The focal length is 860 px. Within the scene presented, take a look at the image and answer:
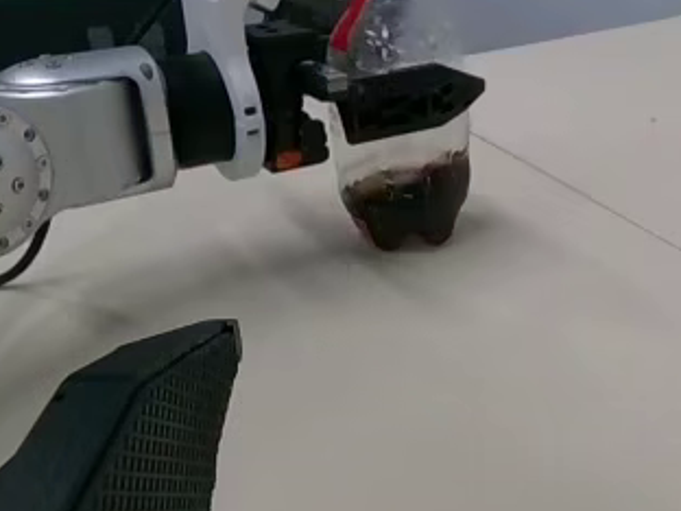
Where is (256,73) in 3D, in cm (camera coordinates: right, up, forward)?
(-3.4, 7.6, 36.3)

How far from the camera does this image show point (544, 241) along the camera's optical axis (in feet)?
1.365

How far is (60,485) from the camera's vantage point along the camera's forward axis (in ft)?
0.219

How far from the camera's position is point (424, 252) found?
41.5 centimetres

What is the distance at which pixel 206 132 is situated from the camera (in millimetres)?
358

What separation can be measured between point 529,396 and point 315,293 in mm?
118

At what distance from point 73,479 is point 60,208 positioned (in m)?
0.284

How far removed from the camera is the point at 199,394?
0.090m

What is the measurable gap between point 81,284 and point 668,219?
0.956 feet

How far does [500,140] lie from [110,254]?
0.246 m

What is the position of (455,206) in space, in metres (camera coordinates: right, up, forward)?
(0.056, 0.024, 0.412)

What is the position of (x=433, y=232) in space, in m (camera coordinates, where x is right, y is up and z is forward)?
(0.046, 0.011, 0.414)

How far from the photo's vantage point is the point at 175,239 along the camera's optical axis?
1.470 ft

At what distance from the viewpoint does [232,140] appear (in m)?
0.362

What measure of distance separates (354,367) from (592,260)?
13.3cm

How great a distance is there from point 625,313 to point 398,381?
105 mm

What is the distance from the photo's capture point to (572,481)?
26.9cm

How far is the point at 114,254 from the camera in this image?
439 mm

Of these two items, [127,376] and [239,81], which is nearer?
[127,376]
